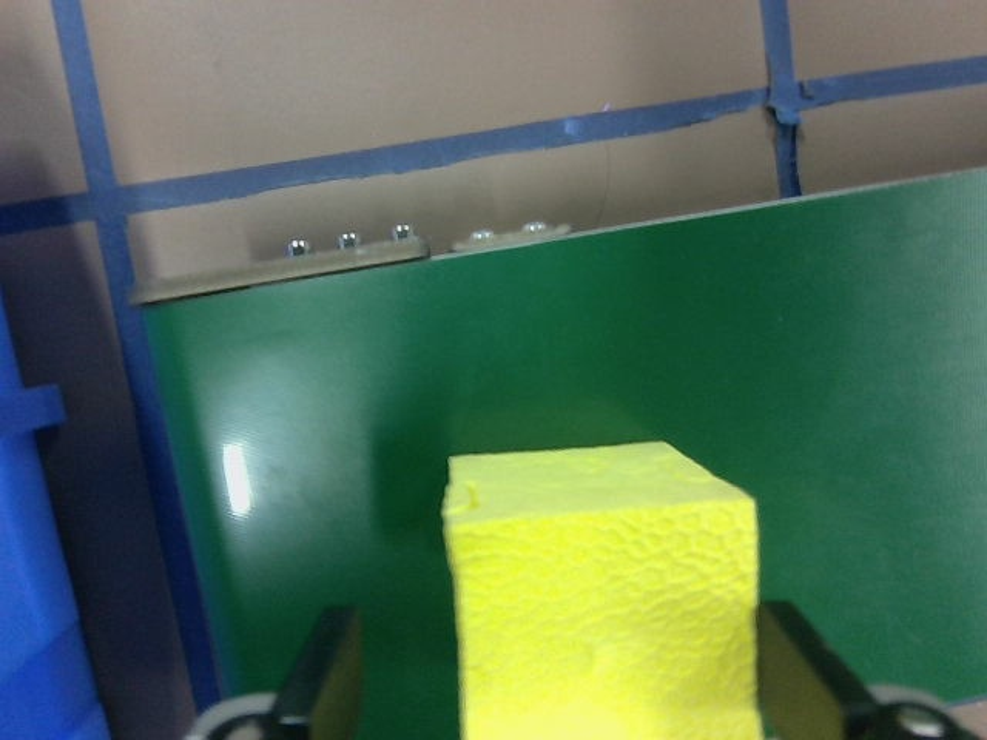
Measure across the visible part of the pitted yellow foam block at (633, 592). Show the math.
Physical size ≈ 6.1 cm
Edges: (455, 595), (756, 590)
Size in pixels = √((756 − 455)² + (595 − 590)²) = 301 px
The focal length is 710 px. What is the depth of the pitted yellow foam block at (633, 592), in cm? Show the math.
Distance from the camera = focal length × physical size ÷ size in pixels = 710 × 6.1 ÷ 301 = 14.4 cm
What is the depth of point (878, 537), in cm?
20.6
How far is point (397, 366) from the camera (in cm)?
19.3
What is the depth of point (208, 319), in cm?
19.0
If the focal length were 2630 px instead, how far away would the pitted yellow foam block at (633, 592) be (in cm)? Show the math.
Distance from the camera = focal length × physical size ÷ size in pixels = 2630 × 6.1 ÷ 301 = 53.3 cm
